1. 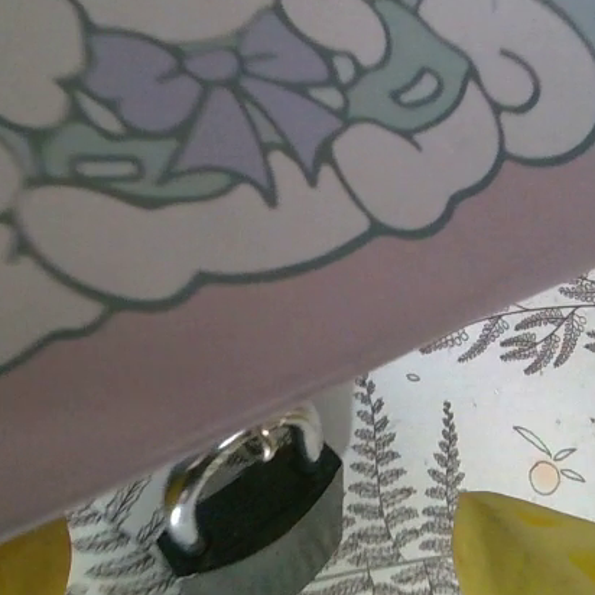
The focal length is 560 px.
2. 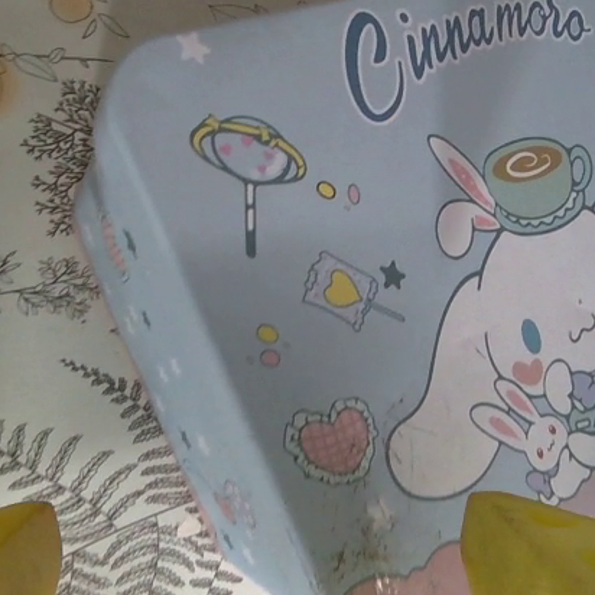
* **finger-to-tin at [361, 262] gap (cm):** 5.2
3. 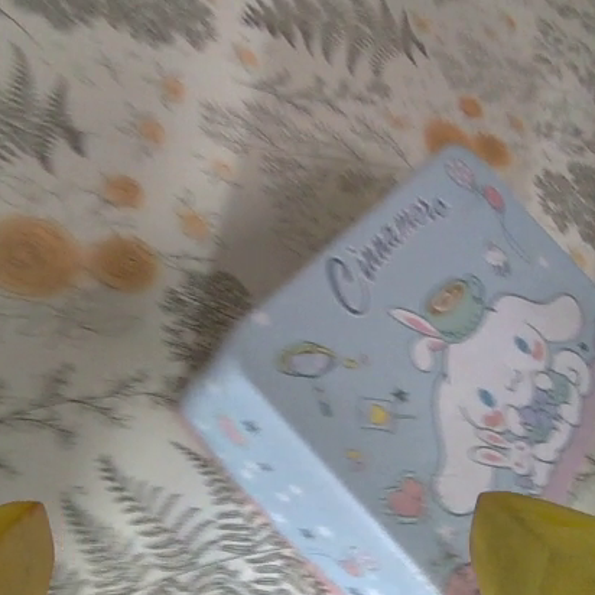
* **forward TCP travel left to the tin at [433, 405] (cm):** 9.8
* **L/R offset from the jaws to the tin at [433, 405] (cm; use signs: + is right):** 6.3
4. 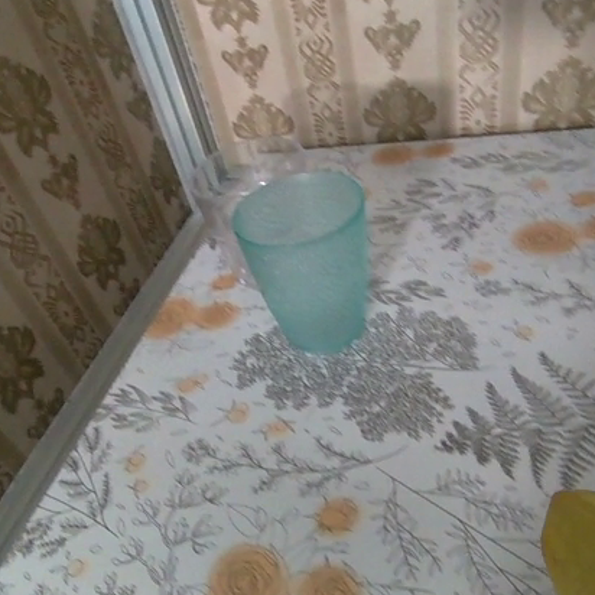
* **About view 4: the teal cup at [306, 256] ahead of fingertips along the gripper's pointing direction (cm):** 21.6
